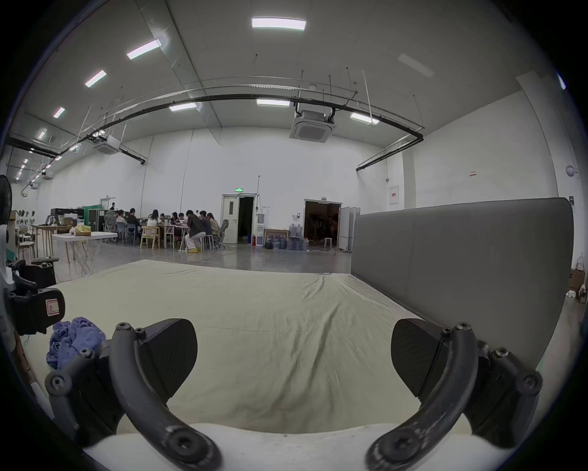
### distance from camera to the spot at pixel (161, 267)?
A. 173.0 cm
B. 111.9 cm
B. 111.9 cm

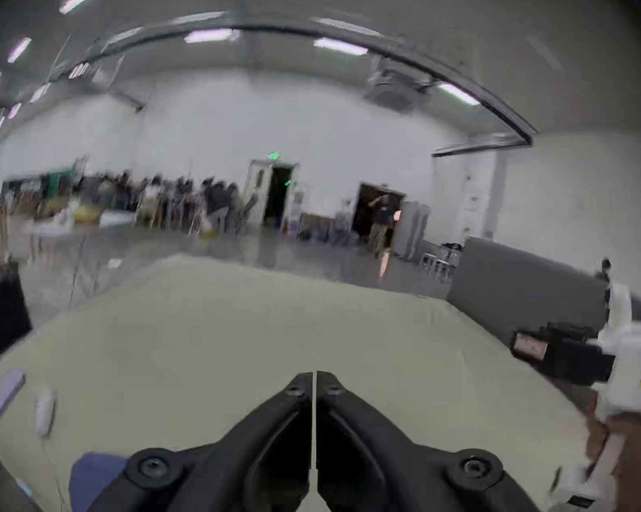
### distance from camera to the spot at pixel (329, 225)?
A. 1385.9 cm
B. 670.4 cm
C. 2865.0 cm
B. 670.4 cm

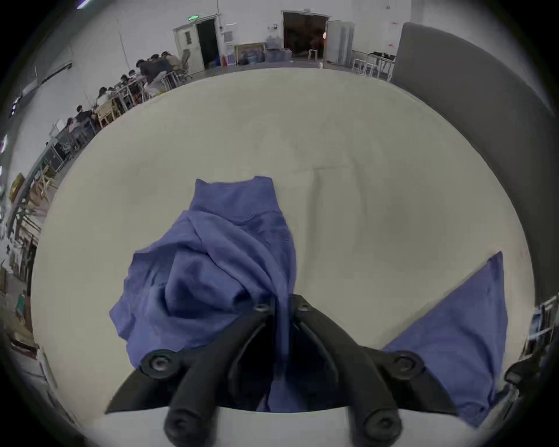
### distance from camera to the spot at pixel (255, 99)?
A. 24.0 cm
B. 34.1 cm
B. 34.1 cm

